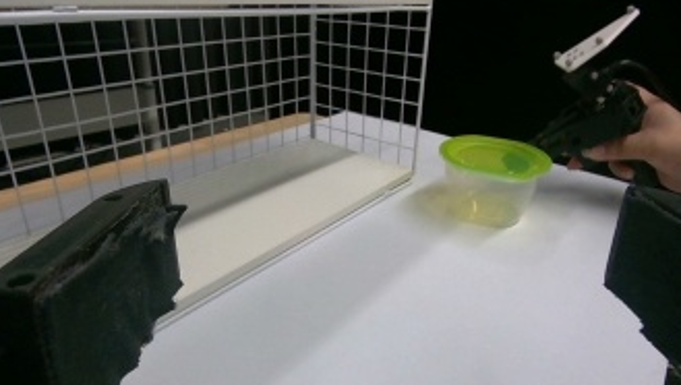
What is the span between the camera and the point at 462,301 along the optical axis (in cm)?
32.1

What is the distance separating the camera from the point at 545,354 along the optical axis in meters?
0.28

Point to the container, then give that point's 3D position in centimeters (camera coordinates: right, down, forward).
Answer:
(495, 176), at (13.2, -1.3, 37.6)

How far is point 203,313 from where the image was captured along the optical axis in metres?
0.30

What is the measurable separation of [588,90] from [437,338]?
0.28m

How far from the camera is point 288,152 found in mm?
535

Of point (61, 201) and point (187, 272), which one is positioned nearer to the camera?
point (187, 272)

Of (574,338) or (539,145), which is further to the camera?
(539,145)

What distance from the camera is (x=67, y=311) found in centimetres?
6.1

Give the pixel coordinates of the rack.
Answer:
(168, 92)

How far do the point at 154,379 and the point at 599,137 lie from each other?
418 millimetres

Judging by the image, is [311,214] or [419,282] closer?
[419,282]

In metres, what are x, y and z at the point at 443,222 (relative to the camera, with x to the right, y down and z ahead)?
(0.099, 0.029, 0.426)

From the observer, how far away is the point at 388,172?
0.49m

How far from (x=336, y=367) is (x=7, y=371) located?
223 mm

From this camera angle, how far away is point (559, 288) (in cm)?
33.8

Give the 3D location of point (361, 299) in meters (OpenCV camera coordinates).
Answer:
(0.015, 0.075, 0.319)

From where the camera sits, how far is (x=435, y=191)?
48.9cm

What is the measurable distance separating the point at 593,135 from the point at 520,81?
30.1 centimetres
